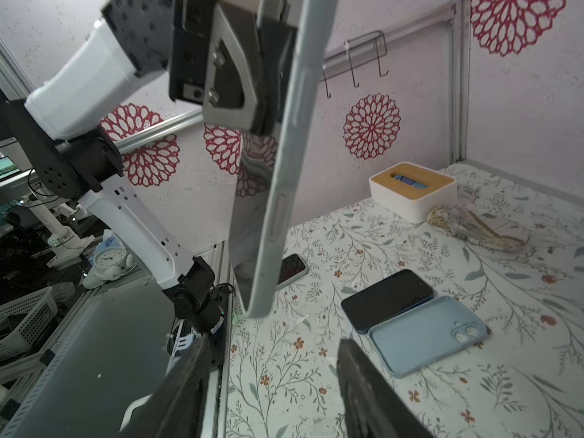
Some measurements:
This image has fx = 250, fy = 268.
Q1. Suppose a hand presses on the camera-view right side of the black phone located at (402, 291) and shoves it sideways; will the black phone go away from the gripper or toward the gripper?
A1. toward the gripper

Q2. If the gripper moved sideways into the black phone, which side of the gripper, left or right, would lead into the contact, as the camera sees it?
A2. right

